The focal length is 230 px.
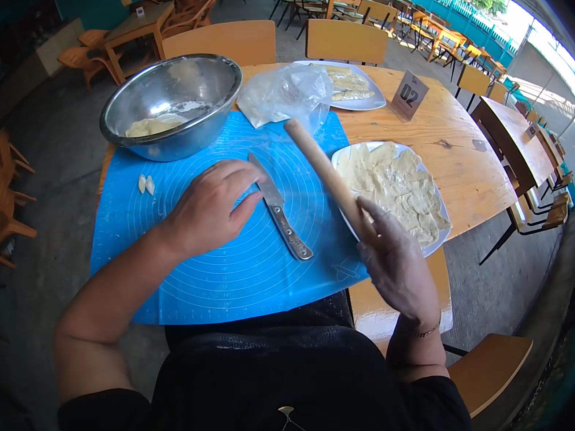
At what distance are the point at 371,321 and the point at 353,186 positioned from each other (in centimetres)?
42.9

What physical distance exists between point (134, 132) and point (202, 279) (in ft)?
1.009

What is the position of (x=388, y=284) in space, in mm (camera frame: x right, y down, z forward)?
(107, 71, 214)

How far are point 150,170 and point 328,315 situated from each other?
460 mm

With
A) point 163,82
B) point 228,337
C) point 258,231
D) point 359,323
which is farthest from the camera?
point 359,323

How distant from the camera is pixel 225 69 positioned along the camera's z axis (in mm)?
347

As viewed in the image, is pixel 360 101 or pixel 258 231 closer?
pixel 258 231

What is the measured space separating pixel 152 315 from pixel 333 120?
1.629 feet

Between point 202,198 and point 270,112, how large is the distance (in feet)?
0.898

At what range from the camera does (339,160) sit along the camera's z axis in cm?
37.9

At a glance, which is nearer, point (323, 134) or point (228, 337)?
point (228, 337)

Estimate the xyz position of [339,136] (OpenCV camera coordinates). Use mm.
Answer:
(107, -162, 434)

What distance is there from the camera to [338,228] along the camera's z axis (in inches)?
13.87

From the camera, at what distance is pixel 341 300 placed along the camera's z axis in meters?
0.489

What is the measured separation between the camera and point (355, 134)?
0.442 m

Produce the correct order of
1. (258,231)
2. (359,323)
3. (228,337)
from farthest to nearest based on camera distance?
(359,323)
(258,231)
(228,337)

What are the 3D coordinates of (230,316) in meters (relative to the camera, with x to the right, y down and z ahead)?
(-0.078, 0.142, 0.286)

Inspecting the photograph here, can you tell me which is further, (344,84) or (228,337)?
(344,84)

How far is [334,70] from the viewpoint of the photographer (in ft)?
1.673

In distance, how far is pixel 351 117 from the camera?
0.464 meters

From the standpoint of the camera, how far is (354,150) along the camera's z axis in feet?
1.304

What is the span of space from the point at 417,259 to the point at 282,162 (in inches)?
10.72

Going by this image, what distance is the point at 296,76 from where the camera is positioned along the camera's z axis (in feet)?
0.986
